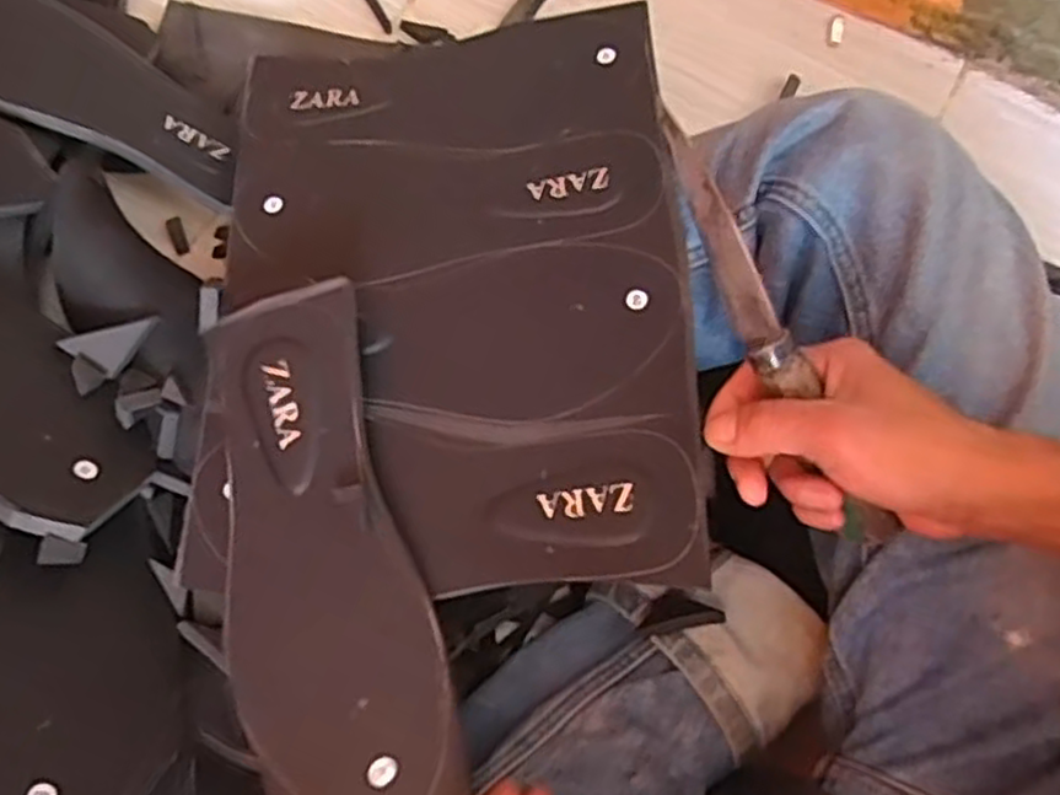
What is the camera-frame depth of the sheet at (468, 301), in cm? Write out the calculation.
Edge pixels: (468, 37), (464, 594)
True size across the line of sight ≈ 30.9 cm
Size in the image = sqrt((468 - 464)^2 + (594 - 37)^2) = 557 px
Focal length ≈ 860 px
Depth = focal length * true size / size in the image = 860 * 30.9 / 557 = 47.7 cm
